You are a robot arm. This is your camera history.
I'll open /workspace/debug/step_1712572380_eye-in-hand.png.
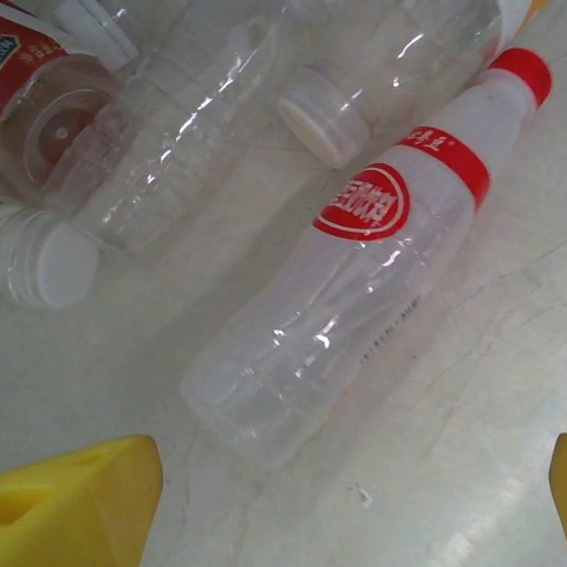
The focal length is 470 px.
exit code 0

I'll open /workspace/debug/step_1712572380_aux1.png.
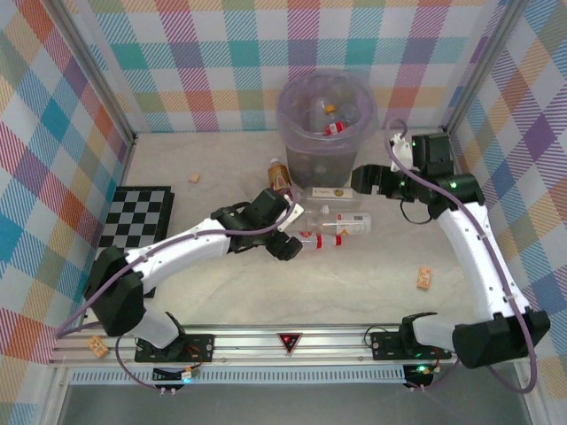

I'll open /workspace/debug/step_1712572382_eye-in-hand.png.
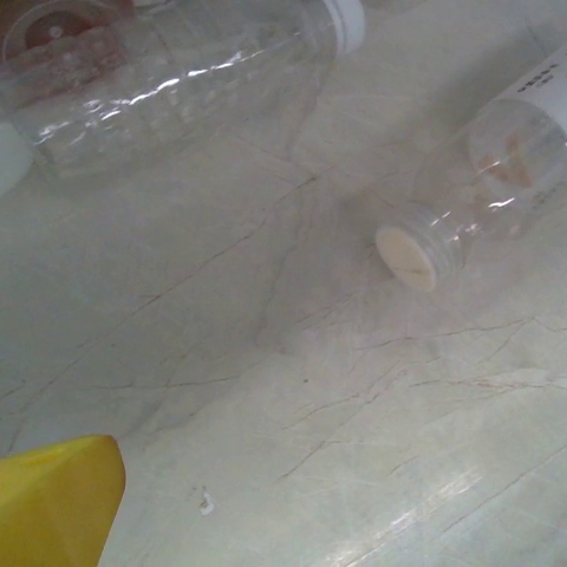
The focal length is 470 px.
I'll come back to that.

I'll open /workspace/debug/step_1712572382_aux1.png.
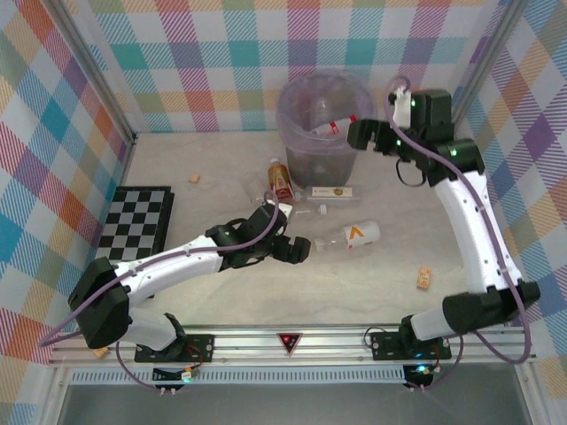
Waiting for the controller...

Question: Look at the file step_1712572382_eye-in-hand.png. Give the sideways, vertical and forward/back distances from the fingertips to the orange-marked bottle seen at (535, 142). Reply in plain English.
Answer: Measured from the fingertips in the gripper frame, the orange-marked bottle seen at (535, 142) lies 8.5 centimeters to the right, 3.8 centimeters up and 15.2 centimeters forward.

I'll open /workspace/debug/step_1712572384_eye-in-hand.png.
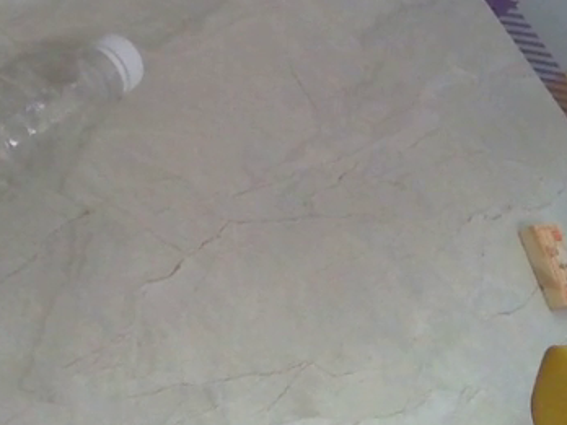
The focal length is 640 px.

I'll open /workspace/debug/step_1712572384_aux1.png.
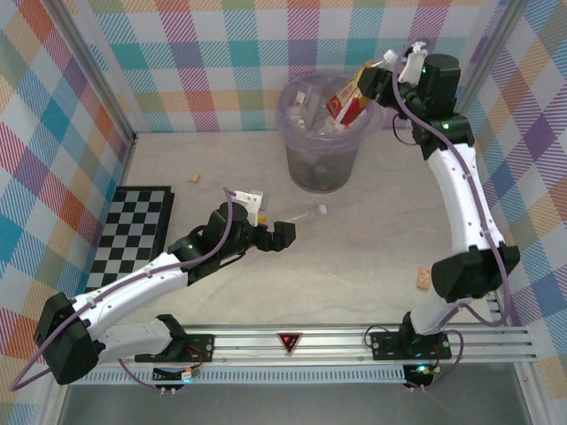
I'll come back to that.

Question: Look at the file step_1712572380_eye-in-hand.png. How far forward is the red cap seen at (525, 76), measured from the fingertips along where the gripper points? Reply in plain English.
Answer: Moving straight along its axis, the tool tip reaches the level of the red cap seen at (525, 76) after 14.8 centimeters.

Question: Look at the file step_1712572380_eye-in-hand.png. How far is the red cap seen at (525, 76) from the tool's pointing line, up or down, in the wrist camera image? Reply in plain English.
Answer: To bring the jaws onto the red cap seen at (525, 76) vertically in the wrist view, the gripper should travel 6.6 centimeters up.

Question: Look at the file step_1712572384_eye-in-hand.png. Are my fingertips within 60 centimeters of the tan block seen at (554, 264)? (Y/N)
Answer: Y

